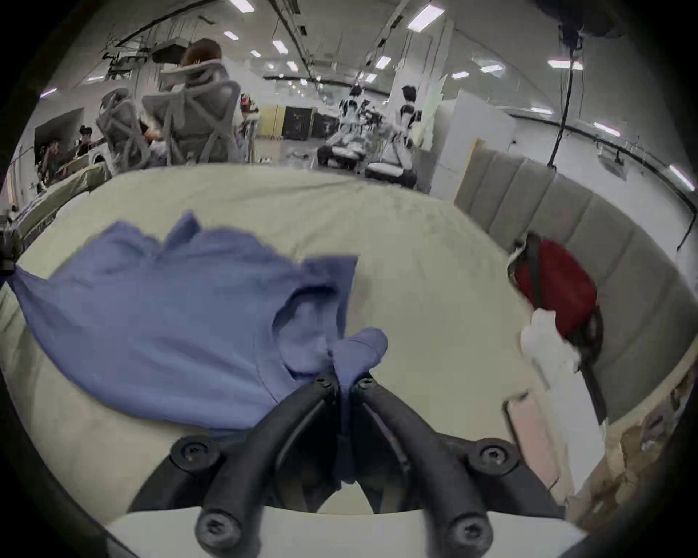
Between pixel column 224, row 343 and pixel column 341, row 168, which is further from where the shot was taken? Reply in plain English. Pixel column 341, row 168, I'd say.
What's the depth to pixel column 320, row 329? Reply in plain English. 18 centimetres, roughly.
Give me the depth of pixel column 359, row 119. Reply in plain English. Somewhere near 265 centimetres.
Which one's nearer, pixel column 347, row 154 or pixel column 259, row 291? Reply in plain English. That's pixel column 259, row 291.
What's the camera depth reading for pixel column 280, row 378? Reply in plain English. Roughly 14 centimetres.
